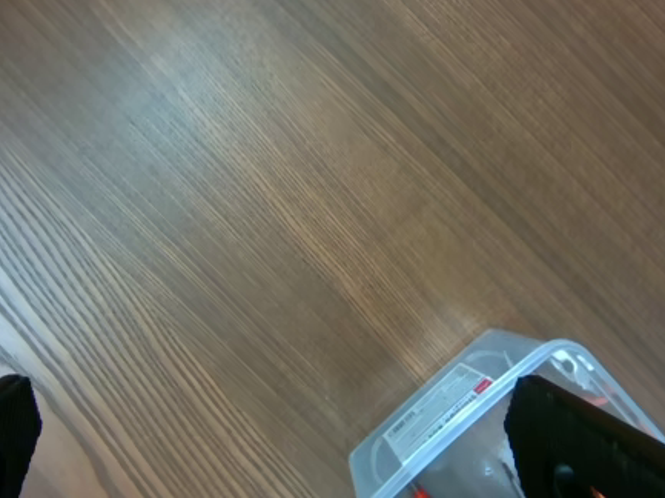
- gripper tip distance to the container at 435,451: 248 millimetres.
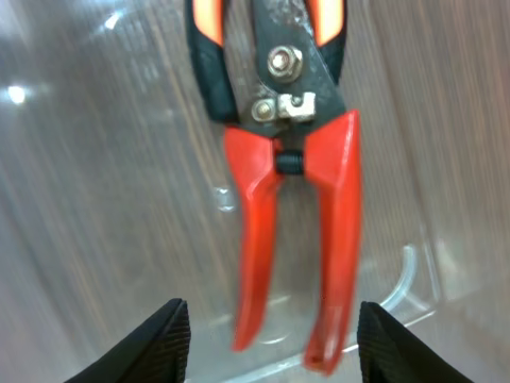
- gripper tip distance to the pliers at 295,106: 67 millimetres.
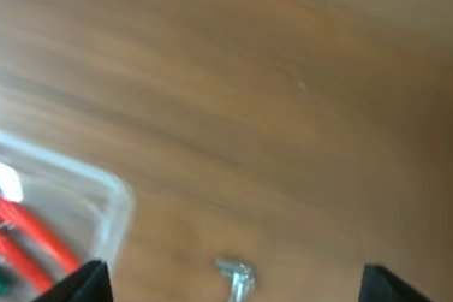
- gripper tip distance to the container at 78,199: 315 millimetres.
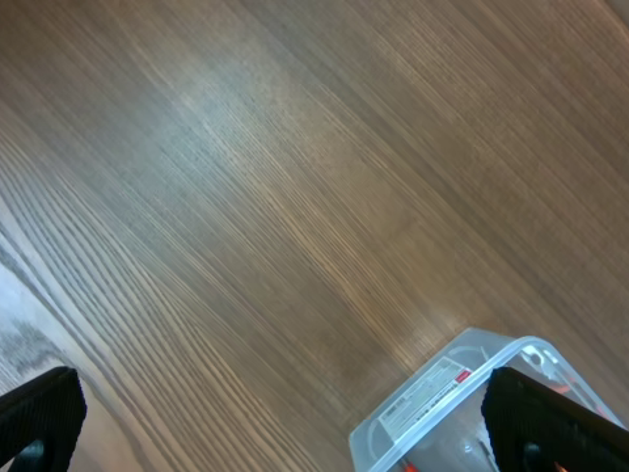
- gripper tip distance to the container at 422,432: 248 millimetres.
